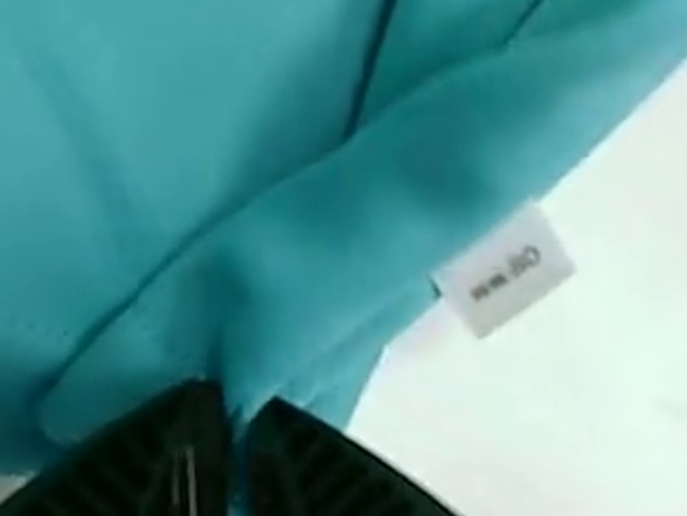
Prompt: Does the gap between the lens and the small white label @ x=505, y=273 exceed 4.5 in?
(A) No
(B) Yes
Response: (B) Yes

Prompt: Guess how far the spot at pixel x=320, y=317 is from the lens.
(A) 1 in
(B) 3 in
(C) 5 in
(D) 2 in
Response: (C) 5 in

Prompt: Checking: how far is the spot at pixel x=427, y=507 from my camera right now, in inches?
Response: 4 in

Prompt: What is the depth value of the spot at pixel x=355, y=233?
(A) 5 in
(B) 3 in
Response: (A) 5 in

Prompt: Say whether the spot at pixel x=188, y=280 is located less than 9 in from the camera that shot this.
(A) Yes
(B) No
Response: (A) Yes

